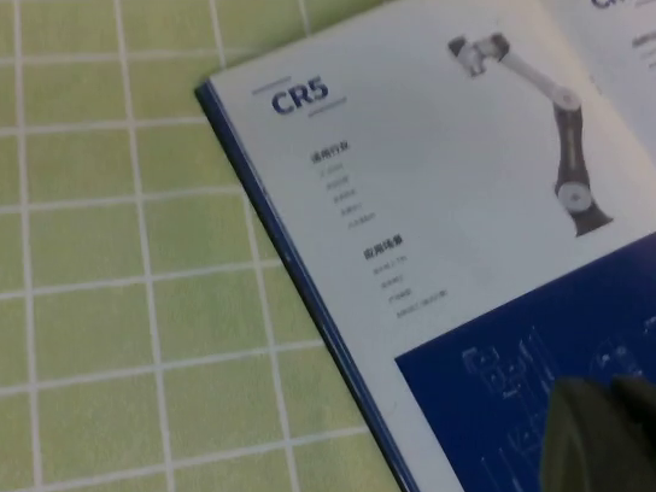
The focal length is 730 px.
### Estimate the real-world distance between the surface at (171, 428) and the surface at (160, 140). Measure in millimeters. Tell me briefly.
Between the surface at (171, 428) and the surface at (160, 140), the distance is 128 millimetres.

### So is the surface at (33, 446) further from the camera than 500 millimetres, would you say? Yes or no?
no

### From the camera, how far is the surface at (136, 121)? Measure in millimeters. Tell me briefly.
The distance between the lens and the surface at (136, 121) is 332 millimetres.

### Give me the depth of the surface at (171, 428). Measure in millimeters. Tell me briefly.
In this image, the depth of the surface at (171, 428) is roughly 286 millimetres.

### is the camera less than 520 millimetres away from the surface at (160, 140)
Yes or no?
yes

